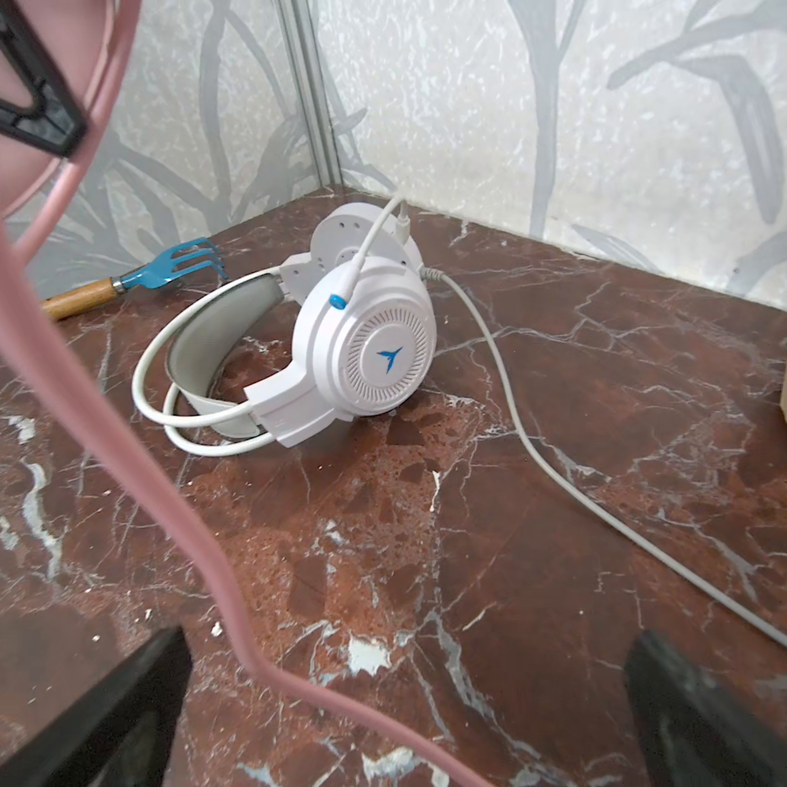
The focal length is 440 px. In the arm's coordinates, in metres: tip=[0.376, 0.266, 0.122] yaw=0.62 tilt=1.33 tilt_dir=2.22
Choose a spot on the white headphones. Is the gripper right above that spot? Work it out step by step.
White headphones: pixel (362, 345)
Going straight down, the gripper lands at: (439, 781)
Offset right in the picture ≈ -0.025 m
Offset up in the picture ≈ 0.176 m
Picture right, in the arm's axes = (cos(yaw), sin(yaw)) = (cos(0.62), sin(0.62)) = (0.814, 0.581)
Picture up, in the arm's axes = (-sin(yaw), cos(yaw)) = (-0.581, 0.814)
Move = offset right · picture right + offset up · picture up = -0.025 · (0.814, 0.581) + 0.176 · (-0.581, 0.814) = (-0.123, 0.129) m
Goal = tip + move = (0.376, 0.266) + (-0.123, 0.129) = (0.253, 0.395) m
Length of the move = √((-0.123)² + 0.129²) = 0.178 m
Lined up (within 0.02 m)? 0.178 ≥ 0.02, so no
